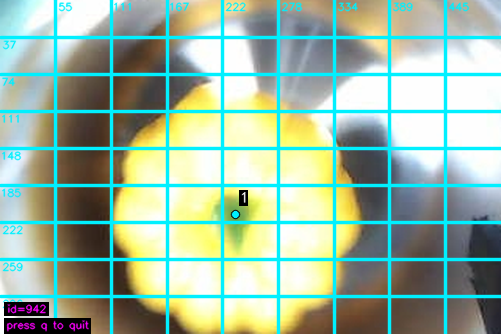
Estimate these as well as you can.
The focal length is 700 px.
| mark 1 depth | 0.222 meters |
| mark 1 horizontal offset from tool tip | Right: 0.003 meters |
